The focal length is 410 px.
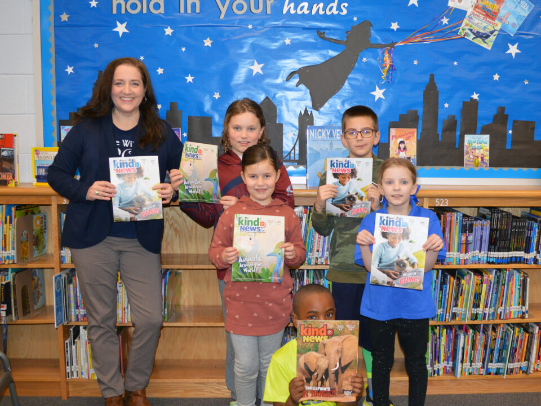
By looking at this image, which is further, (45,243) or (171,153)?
(45,243)

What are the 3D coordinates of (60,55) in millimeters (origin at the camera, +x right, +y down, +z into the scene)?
(-1484, -1042, 2883)

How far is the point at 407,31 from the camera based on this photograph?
293 centimetres

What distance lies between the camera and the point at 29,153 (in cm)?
296

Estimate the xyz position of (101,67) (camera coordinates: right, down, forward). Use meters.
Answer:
(-1.20, -0.96, 2.89)

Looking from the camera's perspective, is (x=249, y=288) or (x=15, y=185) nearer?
(x=249, y=288)

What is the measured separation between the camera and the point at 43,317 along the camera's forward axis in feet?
9.01

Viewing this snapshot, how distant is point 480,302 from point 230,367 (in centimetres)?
168

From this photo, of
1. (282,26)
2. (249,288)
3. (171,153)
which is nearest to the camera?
(249,288)

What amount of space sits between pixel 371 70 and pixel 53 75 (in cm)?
228

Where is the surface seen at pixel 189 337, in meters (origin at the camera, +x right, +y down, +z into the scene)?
(-0.60, 0.99, 3.01)

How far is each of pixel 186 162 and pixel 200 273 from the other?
116cm

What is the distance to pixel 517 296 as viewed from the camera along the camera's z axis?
2730 millimetres

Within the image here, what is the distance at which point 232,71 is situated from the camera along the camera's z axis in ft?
9.59

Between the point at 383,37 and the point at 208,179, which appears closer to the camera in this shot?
the point at 208,179

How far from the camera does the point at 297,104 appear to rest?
9.72ft

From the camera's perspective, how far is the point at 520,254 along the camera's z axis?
2.72 meters

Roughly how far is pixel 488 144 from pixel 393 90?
0.82 m

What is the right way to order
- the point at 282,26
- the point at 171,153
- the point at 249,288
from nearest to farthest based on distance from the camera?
the point at 249,288 < the point at 171,153 < the point at 282,26

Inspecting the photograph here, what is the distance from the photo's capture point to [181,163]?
6.81 ft

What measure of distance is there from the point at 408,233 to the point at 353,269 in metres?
0.46

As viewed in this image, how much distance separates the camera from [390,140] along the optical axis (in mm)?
2977

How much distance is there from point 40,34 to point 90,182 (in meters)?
1.43
